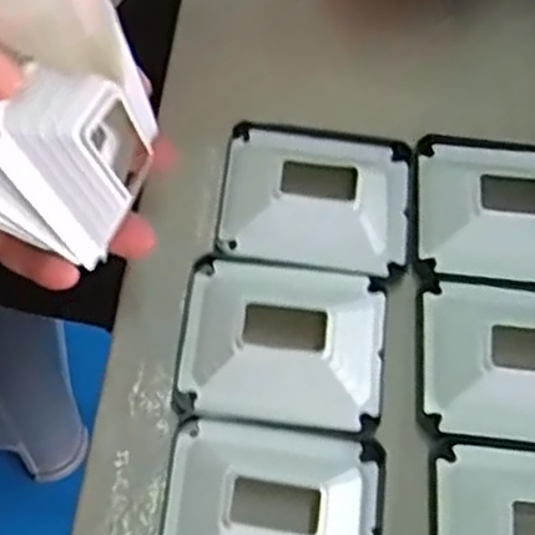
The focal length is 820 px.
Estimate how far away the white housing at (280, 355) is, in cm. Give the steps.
Endpoints: (182, 333), (380, 357)
Real size ≈ 7.8 cm
Size in pixels = sqrt((380 - 182)^2 + (357 - 333)^2) = 199 px
Distance = focal length * real size / size in pixels = 820 * 7.8 / 199 = 32.1 cm
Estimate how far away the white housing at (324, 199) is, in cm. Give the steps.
Endpoints: (222, 185), (408, 210)
Real size ≈ 7.8 cm
Size in pixels = sqrt((408 - 222)^2 + (210 - 185)^2) = 188 px
Distance = focal length * real size / size in pixels = 820 * 7.8 / 188 = 34.0 cm
